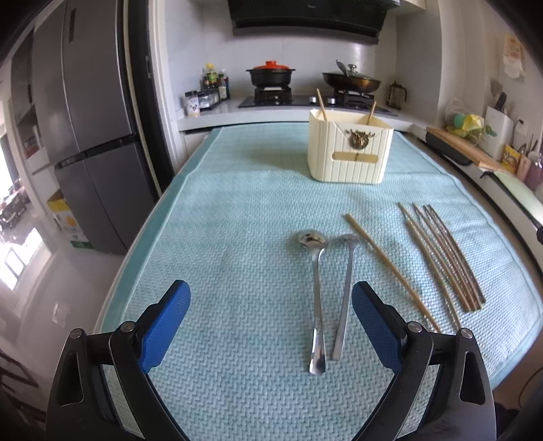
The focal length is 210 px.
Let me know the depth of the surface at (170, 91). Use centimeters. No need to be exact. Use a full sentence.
The distance between the lens and the surface at (170, 91) is 64 centimeters.

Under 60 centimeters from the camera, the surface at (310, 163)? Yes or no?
yes

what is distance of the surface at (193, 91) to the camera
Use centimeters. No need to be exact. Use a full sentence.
From where the picture was taken, the surface at (193, 91) is about 72 centimeters away.

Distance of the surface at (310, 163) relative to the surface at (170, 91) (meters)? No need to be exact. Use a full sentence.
Measured point to point, the surface at (170, 91) and the surface at (310, 163) are 0.65 meters apart.

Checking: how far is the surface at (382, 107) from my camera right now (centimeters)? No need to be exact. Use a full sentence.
The estimated depth of the surface at (382, 107) from the camera is 100 centimeters.

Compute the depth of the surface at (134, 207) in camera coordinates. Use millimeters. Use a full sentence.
The estimated depth of the surface at (134, 207) from the camera is 956 millimeters.

